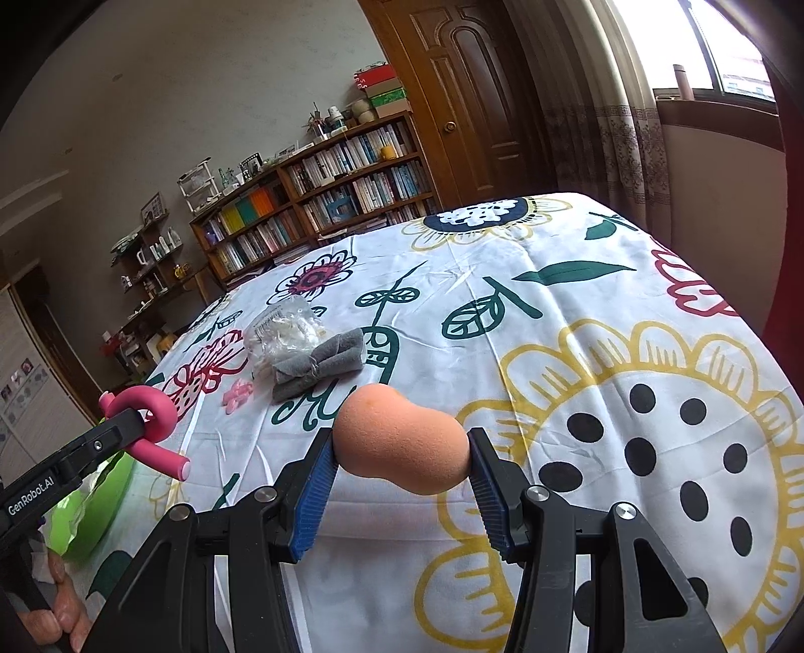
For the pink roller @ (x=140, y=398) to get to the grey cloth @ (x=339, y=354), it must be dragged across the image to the right.
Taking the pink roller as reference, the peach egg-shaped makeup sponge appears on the right side in the photo.
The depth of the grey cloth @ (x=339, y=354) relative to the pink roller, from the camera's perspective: farther.
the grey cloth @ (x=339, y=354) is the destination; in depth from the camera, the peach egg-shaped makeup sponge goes farther
